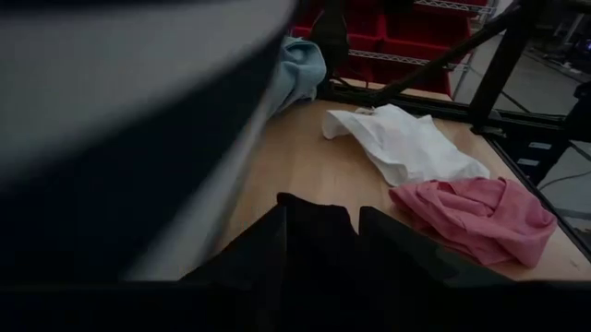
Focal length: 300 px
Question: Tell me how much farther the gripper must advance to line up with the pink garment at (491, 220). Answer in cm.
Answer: 20.6 cm along the approach axis.

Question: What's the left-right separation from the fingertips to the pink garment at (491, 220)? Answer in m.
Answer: Estimate: 0.213 m to the right.

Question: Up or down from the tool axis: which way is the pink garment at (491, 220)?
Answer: Move down.

